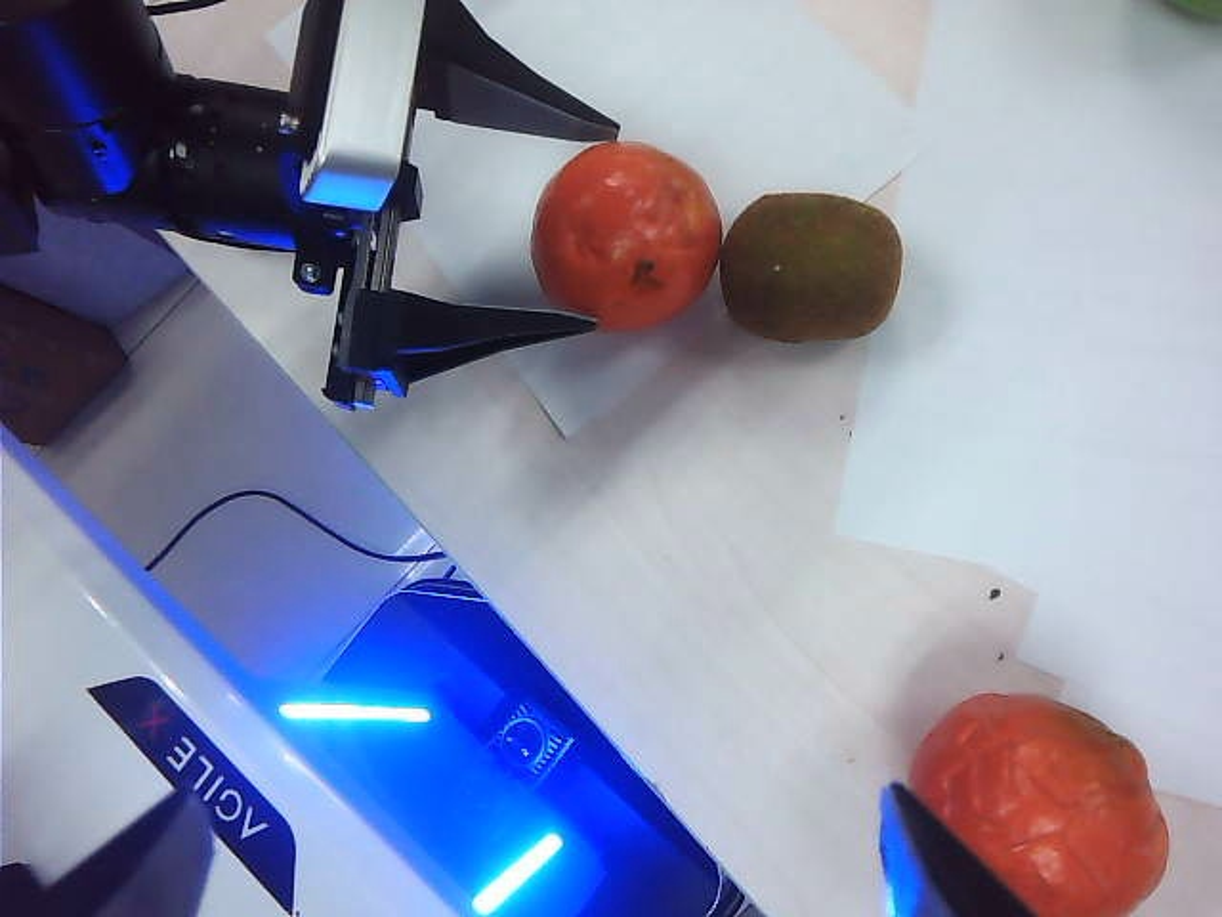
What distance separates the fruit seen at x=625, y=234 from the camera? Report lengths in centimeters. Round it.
It's roughly 33 cm from the lens.
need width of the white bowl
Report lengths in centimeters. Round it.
This image doesn't seem to have a white bowl in it.
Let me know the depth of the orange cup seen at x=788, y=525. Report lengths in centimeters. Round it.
I can't find the orange cup in this picture.
